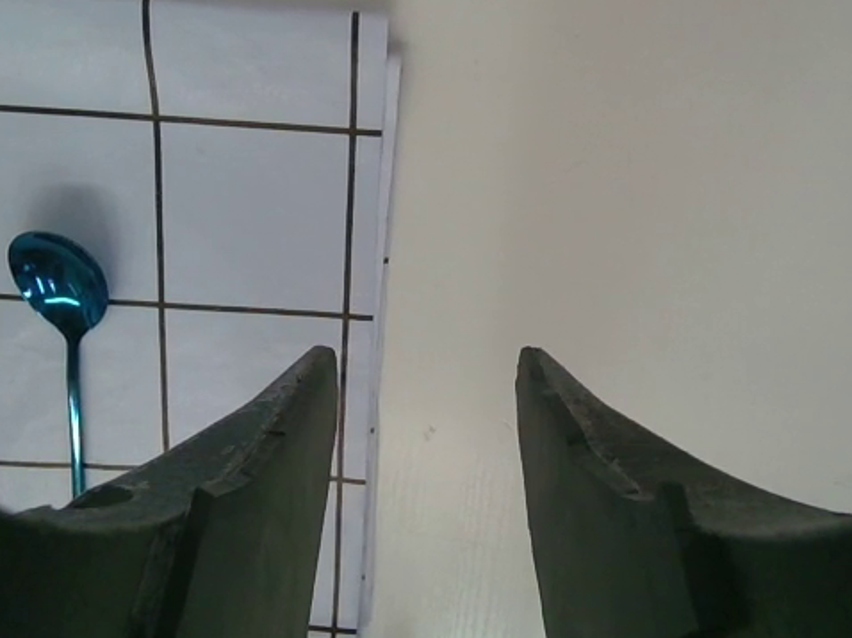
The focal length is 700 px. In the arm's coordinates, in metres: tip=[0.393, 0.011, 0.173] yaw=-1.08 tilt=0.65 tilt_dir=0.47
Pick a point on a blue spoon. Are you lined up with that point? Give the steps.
Blue spoon: at (57, 275)
Where the gripper would land if lowered vertically: (420, 228)
Gap right in the image: about -0.147 m
Gap up in the image: about -0.014 m
Image right, in the arm's axes = (cos(yaw), sin(yaw)) = (cos(-1.08), sin(-1.08)) = (0.471, -0.882)
Image up, in the arm's axes = (-sin(yaw), cos(yaw)) = (0.882, 0.471)
Move = gap right * image right + gap up * image up = -0.147 * (0.471, -0.882) + (-0.014) * (0.882, 0.471) = (-0.082, 0.123) m
Goal = tip + move = (0.393, 0.011) + (-0.082, 0.123) = (0.311, 0.134) m
Distance to move = sqrt((-0.082)^2 + 0.123^2) = 0.148 m
Lined up (within 0.02 m)? 0.148 >= 0.02, so no
